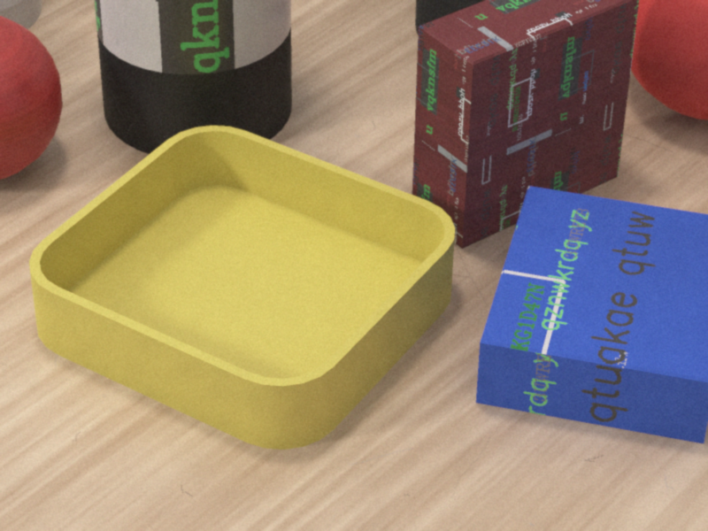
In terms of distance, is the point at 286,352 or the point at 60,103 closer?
the point at 286,352

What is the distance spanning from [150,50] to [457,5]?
0.139 meters

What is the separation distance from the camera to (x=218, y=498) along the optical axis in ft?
2.000

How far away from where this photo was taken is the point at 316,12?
0.838 m

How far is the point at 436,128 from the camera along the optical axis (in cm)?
69.2

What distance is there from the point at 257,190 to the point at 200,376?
0.122 meters

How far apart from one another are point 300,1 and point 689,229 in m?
0.244

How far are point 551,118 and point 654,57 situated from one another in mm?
68

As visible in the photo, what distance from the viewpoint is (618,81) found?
0.713m

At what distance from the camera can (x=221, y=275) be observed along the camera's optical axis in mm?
692

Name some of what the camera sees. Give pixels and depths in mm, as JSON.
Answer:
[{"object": "box", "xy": [519, 105], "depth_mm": 685}]

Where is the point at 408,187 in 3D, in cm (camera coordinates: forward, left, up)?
(74.0, -2.1, 3.0)

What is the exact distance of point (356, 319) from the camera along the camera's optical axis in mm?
674

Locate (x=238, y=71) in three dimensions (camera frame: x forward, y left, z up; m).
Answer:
(0.731, 0.044, 0.074)

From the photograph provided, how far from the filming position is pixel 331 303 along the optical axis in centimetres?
68.0

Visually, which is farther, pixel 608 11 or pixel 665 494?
pixel 608 11

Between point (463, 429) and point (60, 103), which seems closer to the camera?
point (463, 429)

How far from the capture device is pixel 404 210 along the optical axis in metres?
0.690
